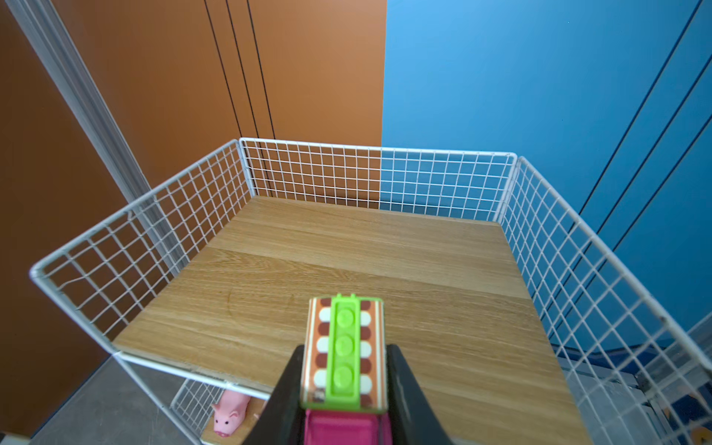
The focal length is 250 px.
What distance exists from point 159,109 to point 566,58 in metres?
0.675

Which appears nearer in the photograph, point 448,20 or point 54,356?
point 448,20

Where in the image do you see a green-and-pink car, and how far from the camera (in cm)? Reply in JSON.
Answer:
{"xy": [341, 327], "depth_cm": 7.7}

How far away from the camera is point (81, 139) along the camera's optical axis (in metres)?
0.528

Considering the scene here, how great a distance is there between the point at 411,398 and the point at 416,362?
0.337 feet

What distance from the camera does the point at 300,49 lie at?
0.375 m

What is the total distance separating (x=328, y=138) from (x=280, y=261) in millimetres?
273

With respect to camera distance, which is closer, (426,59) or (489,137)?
(426,59)

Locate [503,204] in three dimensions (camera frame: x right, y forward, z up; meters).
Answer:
(0.158, 0.253, 0.010)

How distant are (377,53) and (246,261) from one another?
0.311 m

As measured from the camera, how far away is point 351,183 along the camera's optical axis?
480mm

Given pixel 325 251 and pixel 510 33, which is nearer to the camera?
pixel 325 251

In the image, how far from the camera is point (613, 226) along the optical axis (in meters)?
0.394

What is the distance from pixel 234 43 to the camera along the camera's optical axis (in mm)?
395

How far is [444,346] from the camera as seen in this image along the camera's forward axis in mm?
162

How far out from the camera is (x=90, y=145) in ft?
1.785

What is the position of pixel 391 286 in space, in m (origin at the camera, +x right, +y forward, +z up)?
(0.036, 0.202, -0.054)

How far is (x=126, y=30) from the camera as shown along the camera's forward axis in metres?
0.431
